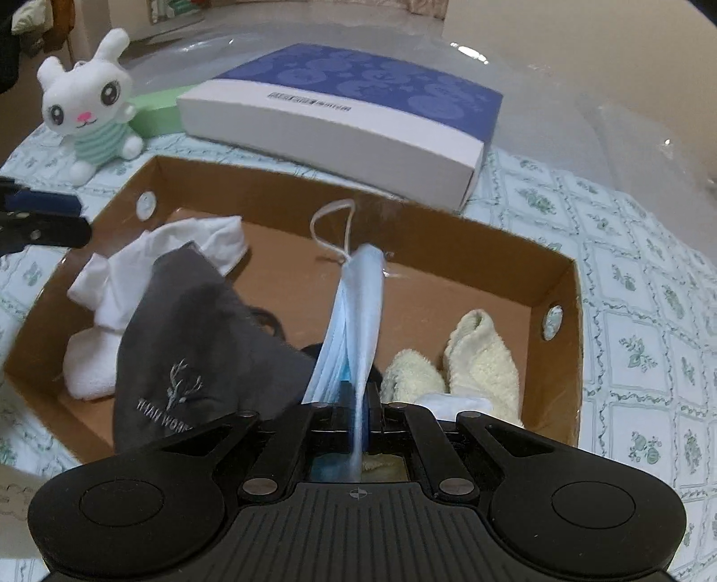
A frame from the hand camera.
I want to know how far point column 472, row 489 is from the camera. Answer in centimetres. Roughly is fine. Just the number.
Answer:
6
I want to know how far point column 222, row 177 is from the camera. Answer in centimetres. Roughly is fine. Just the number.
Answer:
23
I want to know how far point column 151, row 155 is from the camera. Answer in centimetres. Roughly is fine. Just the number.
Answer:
33
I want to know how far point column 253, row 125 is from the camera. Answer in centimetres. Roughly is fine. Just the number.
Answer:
30
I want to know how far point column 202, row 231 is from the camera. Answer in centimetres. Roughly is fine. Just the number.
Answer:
21
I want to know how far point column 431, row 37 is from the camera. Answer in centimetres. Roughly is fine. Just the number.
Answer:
72
